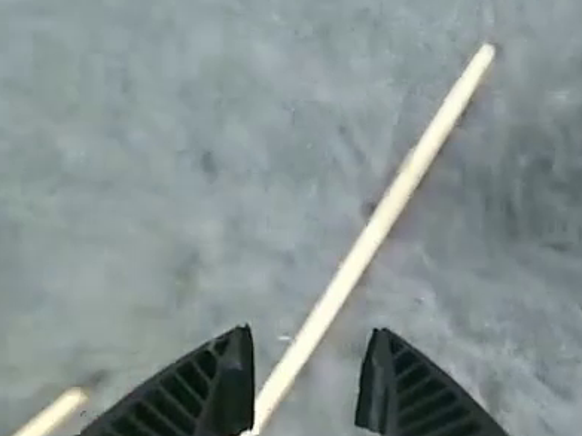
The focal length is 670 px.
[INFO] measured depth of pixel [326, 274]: 0.197 metres.
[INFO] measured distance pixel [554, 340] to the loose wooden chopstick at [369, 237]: 0.057 metres.
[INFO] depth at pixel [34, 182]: 0.243 metres.
